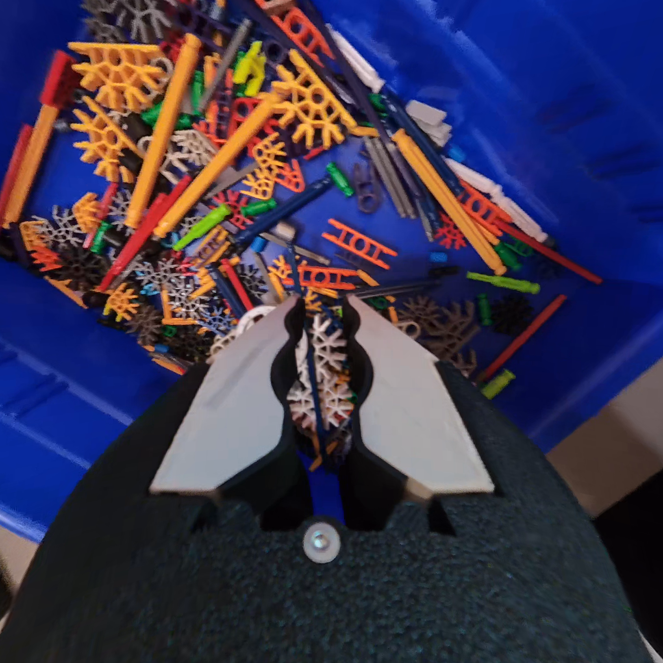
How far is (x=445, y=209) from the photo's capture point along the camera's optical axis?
0.158m

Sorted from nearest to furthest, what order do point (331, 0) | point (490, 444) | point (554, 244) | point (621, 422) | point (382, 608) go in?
point (382, 608) < point (490, 444) < point (331, 0) < point (554, 244) < point (621, 422)

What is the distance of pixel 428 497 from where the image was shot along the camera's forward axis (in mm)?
62

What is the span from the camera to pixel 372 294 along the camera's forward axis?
0.560 ft

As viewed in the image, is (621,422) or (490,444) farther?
(621,422)

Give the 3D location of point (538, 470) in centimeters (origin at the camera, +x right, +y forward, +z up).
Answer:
(4.2, 6.6, -2.8)

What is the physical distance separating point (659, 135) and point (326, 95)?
0.113 metres

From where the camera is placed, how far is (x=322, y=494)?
18.8cm

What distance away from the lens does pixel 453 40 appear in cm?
10.7

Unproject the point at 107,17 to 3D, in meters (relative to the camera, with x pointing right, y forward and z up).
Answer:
(-0.095, 0.139, 0.133)

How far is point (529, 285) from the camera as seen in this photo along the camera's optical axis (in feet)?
0.558

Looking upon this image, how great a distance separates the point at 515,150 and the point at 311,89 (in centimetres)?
8.7

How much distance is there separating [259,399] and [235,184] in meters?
0.126

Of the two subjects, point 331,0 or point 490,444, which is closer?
point 490,444

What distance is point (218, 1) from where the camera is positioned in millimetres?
138

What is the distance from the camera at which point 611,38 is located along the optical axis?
0.259ft

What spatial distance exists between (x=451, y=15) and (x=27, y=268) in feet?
0.717

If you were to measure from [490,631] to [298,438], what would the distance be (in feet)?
0.539

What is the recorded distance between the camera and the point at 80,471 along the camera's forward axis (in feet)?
0.398

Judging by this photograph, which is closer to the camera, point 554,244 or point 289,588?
point 289,588

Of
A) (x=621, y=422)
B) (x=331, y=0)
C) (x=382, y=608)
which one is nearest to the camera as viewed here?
(x=382, y=608)

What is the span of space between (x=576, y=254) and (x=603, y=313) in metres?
0.032

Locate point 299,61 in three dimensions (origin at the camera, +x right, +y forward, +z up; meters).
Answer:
(-0.013, 0.134, 0.110)
